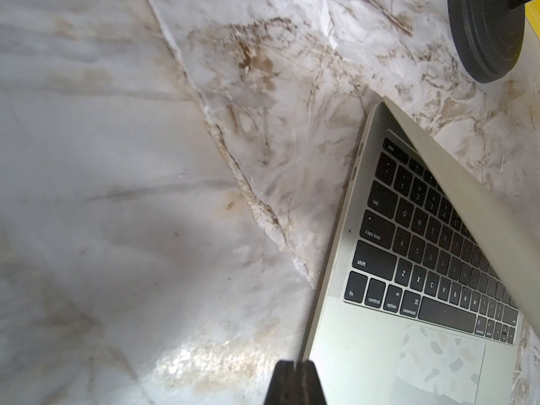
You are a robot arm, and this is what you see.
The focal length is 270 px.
sensor-to-spot at (217,136) distance	5.1 inches
true distance the spot at (241,80) to the spot at (218,137)	1.1 inches
est. distance the spot at (499,297) to the spot at (247,392)	10.8 inches
camera-to-spot at (218,137) distance	5.2 inches
the spot at (217,136)–the spot at (162,336) distance	3.4 inches
the spot at (247,392) observed depth	5.4 inches
camera range to the spot at (162,336)	4.7 inches
camera proximity the spot at (499,297) vs the spot at (241,80)	the spot at (241,80)
